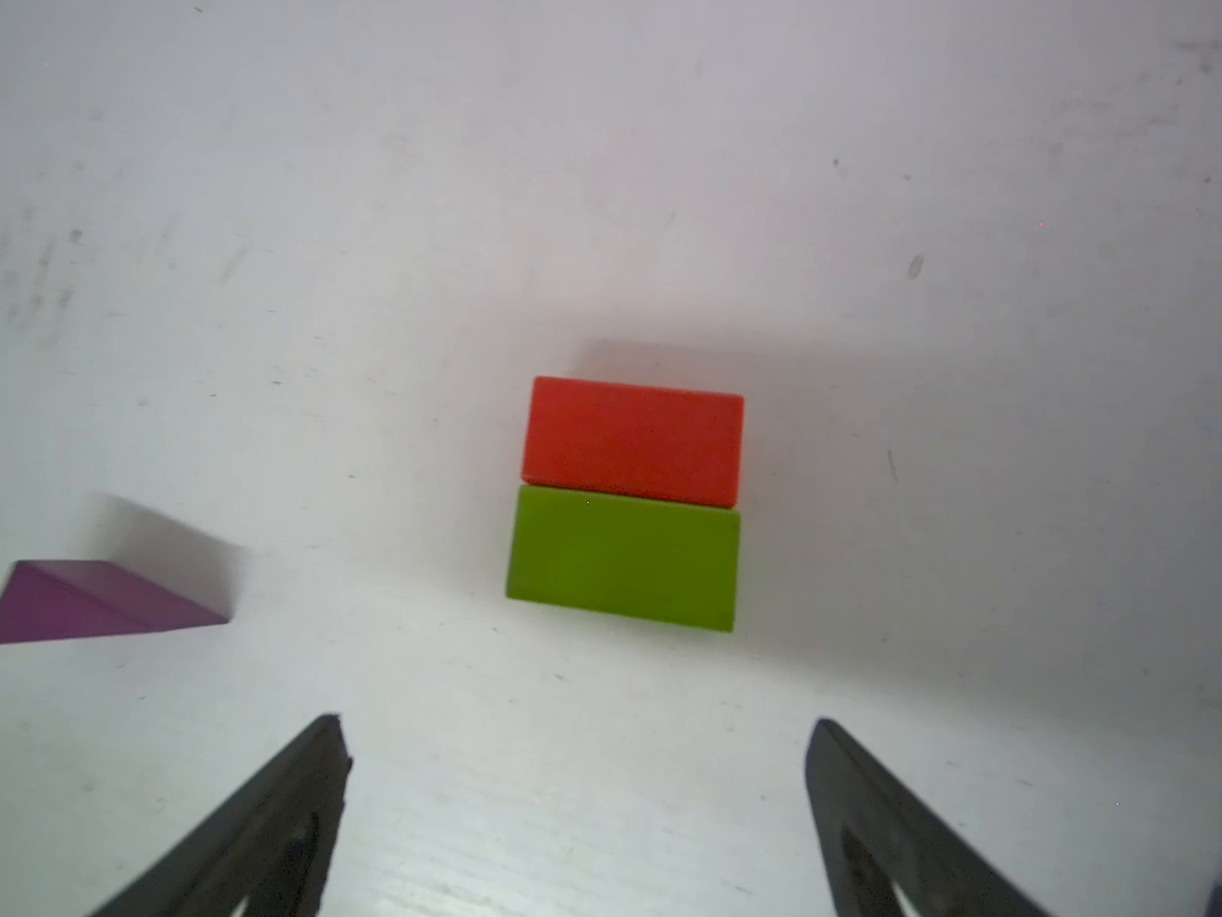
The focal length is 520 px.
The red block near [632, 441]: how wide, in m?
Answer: 0.028 meters.
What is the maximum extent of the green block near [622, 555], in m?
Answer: 0.059 meters.
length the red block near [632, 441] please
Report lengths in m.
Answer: 0.058 meters.
